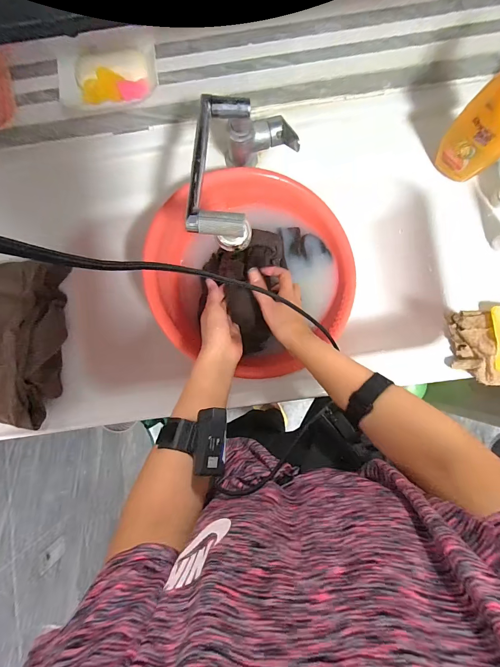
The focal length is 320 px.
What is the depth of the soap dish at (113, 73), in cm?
41.6
